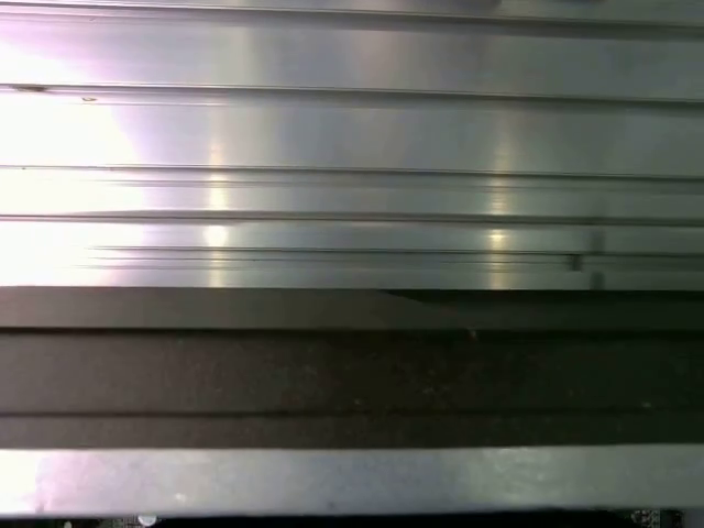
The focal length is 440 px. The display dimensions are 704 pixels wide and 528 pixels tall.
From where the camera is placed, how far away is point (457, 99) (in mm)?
216

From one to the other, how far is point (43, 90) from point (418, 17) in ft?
0.619

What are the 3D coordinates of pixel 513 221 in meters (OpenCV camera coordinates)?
(0.090, -0.027, 0.242)

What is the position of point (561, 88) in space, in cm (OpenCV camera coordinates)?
(10.6, -9.1, 21.7)

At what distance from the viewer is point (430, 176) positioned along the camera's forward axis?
0.747ft

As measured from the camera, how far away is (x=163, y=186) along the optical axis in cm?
22.2

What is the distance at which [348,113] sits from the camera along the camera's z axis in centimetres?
21.7

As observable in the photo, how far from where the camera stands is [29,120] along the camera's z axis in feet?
0.696

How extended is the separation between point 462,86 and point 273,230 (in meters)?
0.122

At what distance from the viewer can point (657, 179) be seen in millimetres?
232

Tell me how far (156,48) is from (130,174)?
0.063m

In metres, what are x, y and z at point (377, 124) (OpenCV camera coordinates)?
(0.013, -0.072, 0.218)

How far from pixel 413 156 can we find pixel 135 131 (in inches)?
5.47

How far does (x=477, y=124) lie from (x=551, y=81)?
0.140 feet

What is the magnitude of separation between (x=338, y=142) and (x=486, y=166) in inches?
3.05

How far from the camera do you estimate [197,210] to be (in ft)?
0.746

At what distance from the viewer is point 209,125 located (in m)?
0.215

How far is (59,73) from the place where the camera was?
0.211 metres
